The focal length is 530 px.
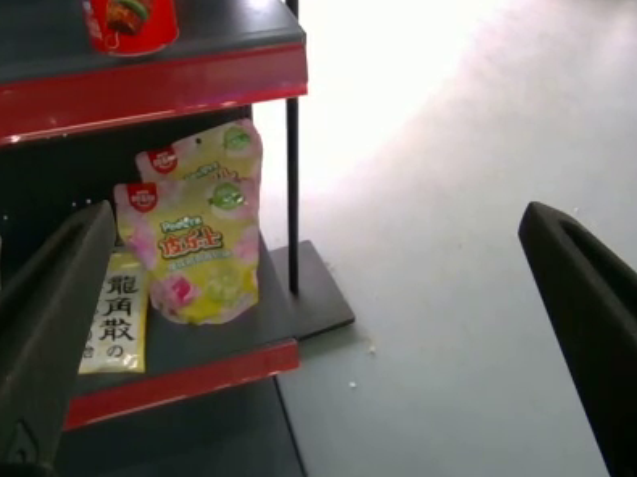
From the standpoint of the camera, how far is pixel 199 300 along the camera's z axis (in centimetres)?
70.3

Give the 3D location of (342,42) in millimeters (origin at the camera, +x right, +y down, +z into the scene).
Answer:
(111, -949, 2567)

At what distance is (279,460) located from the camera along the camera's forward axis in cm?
101.3

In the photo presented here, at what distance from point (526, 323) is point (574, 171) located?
0.779 metres

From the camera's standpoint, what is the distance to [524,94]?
2.324m

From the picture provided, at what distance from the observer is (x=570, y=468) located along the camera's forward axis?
121.5 cm

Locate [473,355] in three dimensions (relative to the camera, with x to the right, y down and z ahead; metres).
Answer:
(0.396, 0.303, 1.399)

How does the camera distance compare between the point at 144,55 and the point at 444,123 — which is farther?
the point at 444,123

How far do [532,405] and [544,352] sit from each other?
0.168m

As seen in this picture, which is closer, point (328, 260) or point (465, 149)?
point (328, 260)

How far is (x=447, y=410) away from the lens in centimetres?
128.4

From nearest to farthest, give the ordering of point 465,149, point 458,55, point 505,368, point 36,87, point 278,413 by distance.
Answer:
1. point 36,87
2. point 278,413
3. point 505,368
4. point 465,149
5. point 458,55

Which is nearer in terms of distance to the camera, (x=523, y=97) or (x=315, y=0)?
(x=523, y=97)

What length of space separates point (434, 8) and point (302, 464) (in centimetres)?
259.6

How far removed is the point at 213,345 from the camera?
713 millimetres

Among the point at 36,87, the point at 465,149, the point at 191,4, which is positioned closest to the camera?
the point at 36,87

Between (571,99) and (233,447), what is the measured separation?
2055mm

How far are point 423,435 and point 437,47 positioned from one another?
194.2 centimetres

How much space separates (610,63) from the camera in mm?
2549

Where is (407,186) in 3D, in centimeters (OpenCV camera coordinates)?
(30.2, -18.1, 186.5)

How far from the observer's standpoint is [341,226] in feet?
5.584

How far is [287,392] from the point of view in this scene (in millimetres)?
1277

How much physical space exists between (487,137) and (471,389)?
1109mm
